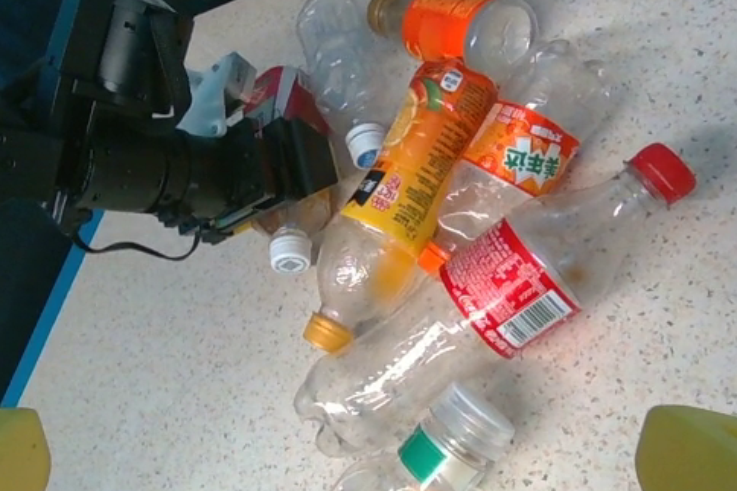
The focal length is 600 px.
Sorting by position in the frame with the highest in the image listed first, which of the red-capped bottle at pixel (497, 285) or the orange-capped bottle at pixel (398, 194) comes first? The orange-capped bottle.
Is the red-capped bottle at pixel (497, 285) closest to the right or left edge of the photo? Right.
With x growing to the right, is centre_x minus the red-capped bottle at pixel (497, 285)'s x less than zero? Yes.
